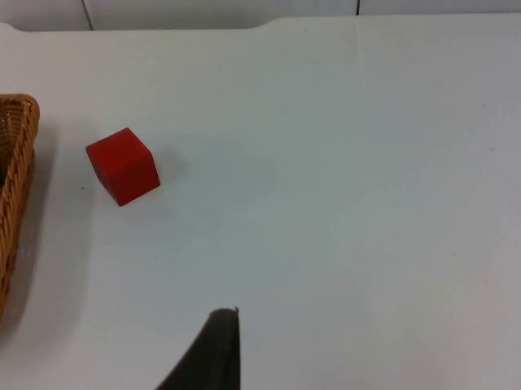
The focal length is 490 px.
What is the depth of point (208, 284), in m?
0.451
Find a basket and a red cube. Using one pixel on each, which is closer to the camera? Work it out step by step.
Basket: pixel (19, 109), depth ≈ 53.6 cm
Red cube: pixel (122, 162), depth ≈ 48.6 cm
Comparison: 48.6 < 53.6
Closer to the camera: red cube
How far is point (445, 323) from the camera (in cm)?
41.7
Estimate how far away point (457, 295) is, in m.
0.433
